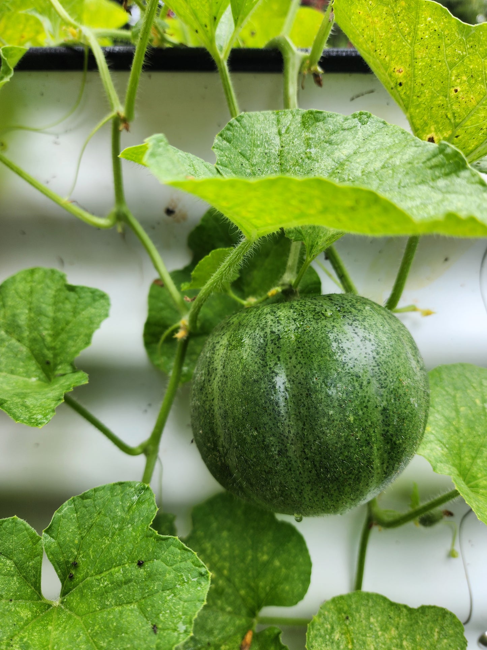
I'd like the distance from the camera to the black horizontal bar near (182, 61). Approximately 31.5 cm.
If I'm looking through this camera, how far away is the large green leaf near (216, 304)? Approximately 31.6 cm.
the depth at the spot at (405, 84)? Approximately 24.7 cm.
